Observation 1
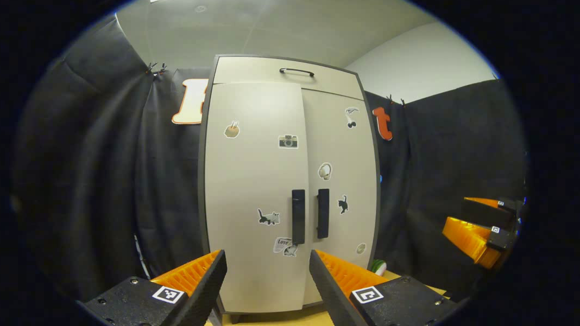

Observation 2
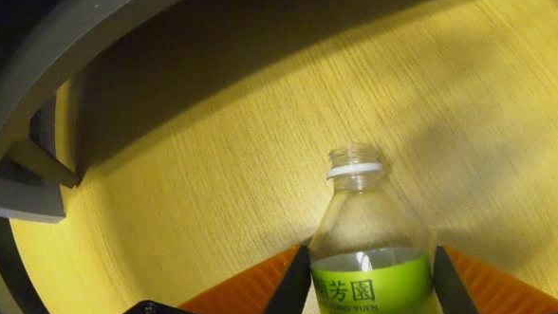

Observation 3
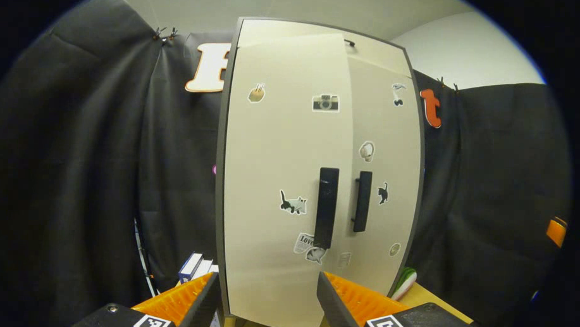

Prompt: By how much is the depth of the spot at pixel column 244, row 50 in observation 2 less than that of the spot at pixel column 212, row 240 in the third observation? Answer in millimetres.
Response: 404 mm

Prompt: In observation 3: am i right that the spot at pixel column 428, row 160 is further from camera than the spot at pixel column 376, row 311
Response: yes

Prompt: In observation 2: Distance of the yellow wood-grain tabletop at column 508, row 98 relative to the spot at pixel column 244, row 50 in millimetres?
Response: approx. 191 mm

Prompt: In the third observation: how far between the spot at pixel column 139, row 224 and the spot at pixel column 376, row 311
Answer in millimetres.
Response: approx. 725 mm

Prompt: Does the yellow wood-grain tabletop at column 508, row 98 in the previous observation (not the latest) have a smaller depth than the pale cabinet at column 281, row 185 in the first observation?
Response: yes

